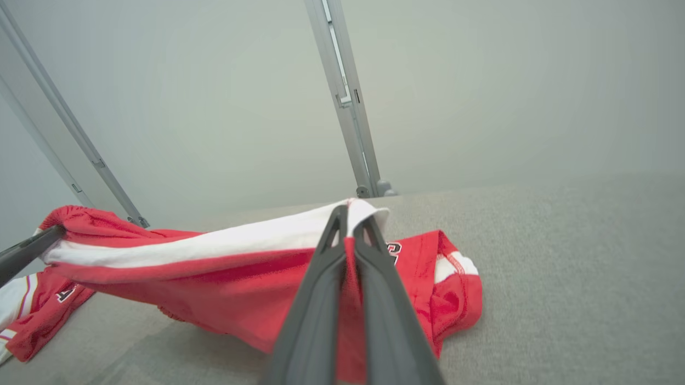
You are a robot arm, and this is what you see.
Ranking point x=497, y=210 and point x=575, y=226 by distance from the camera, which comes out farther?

Point x=497, y=210 is further.

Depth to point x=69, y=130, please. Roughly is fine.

Depth: 90cm.

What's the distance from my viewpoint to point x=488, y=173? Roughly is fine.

70cm, roughly.

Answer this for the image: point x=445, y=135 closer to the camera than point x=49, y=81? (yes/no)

Yes.

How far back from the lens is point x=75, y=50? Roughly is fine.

I'd estimate 77cm.

